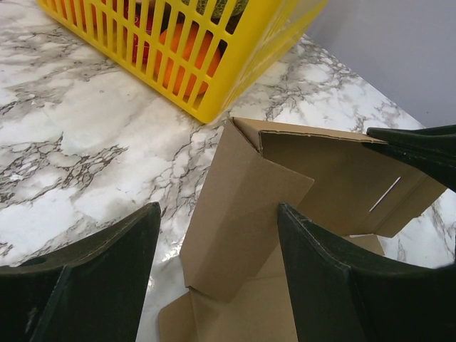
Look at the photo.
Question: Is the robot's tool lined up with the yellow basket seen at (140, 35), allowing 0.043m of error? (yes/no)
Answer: No

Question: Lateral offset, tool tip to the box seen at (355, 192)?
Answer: Best guess: 0.114m right.

